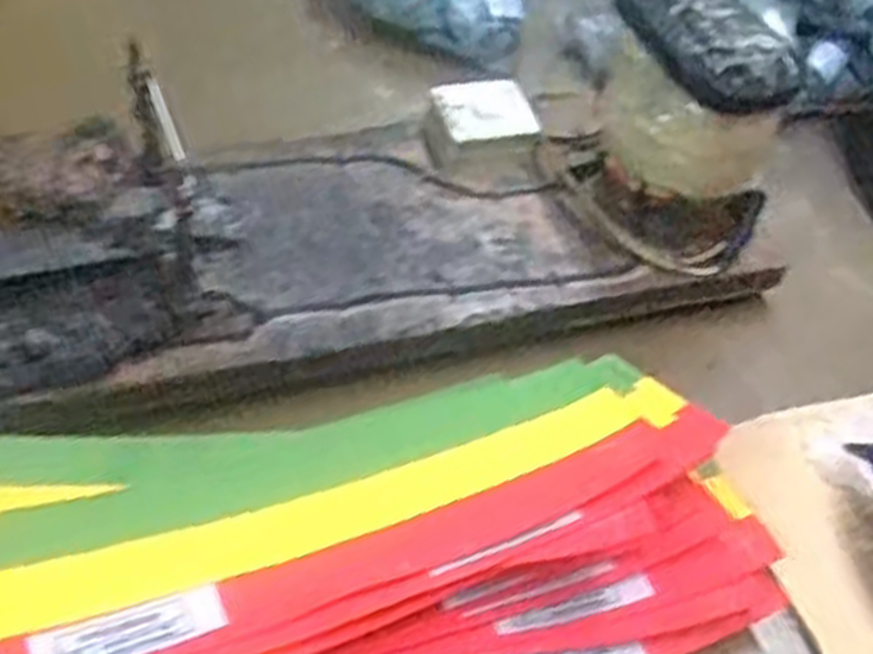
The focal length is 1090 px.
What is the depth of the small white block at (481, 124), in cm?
55.2
